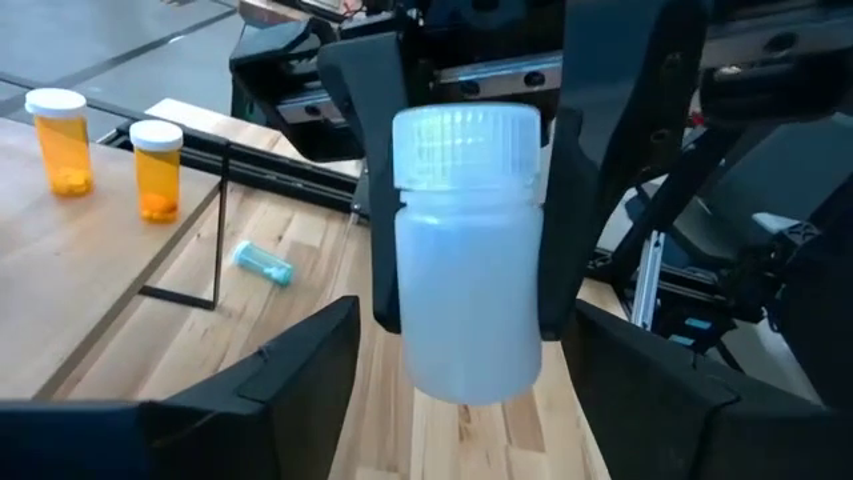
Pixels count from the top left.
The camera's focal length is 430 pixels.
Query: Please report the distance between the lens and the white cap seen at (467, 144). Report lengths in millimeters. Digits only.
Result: 86
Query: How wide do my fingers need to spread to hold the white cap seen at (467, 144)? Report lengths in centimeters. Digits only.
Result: 1.6
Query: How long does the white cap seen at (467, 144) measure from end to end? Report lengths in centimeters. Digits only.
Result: 3.1
